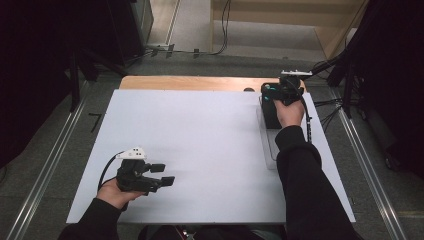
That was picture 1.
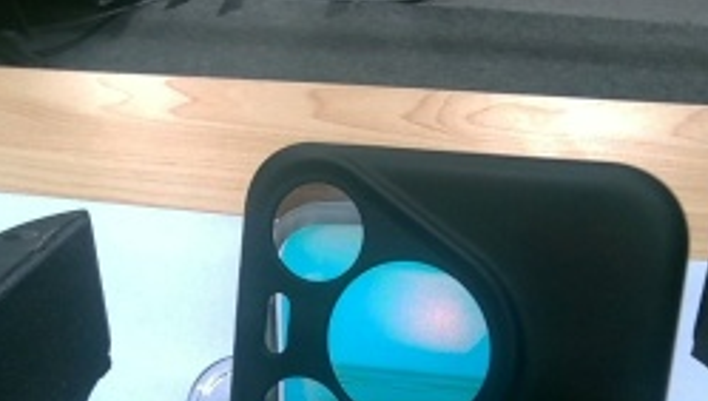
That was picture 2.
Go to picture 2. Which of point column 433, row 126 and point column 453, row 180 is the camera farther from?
Point column 433, row 126.
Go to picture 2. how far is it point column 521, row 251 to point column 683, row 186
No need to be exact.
8 inches.
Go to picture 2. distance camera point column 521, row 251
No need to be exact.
4 inches.
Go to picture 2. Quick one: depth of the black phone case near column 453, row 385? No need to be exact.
4 inches.
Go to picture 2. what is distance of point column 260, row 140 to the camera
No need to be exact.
12 inches.
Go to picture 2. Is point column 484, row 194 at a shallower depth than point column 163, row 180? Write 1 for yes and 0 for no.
1
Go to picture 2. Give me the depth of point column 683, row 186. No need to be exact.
10 inches.
